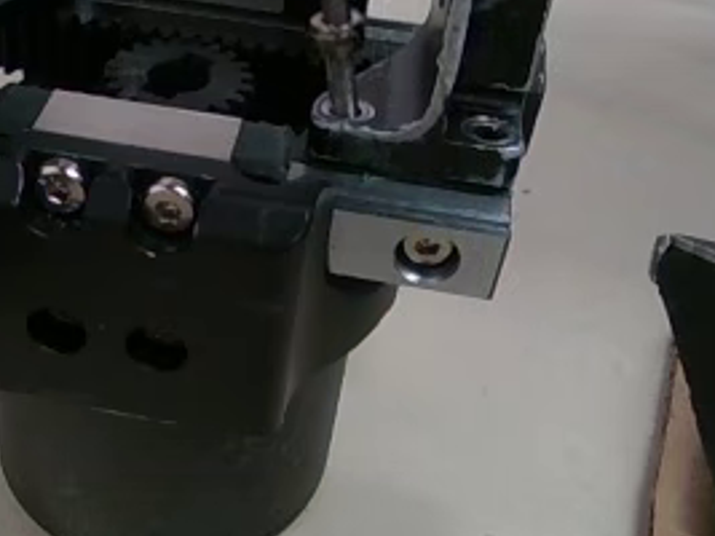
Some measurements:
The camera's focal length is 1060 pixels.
Question: depth of the surface at (365, 478)
(in millimeters) Answer in a sentence.
Answer: I'd say 152 mm.

Question: which is nearer, the surface at (328, 521) or the surface at (100, 231)
Tell me briefly.
Answer: Should be the surface at (100, 231).

Question: How far from the camera would you say the surface at (52, 223) is (millimeters)? Tell me briefly.
Answer: Close to 91 mm.

